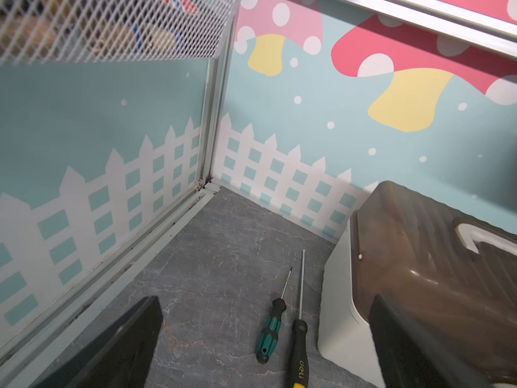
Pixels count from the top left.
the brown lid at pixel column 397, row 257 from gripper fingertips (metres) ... 0.186
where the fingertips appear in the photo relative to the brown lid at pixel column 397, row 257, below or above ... below
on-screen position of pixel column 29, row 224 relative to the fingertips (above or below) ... above
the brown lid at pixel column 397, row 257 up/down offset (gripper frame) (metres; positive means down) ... 0.072
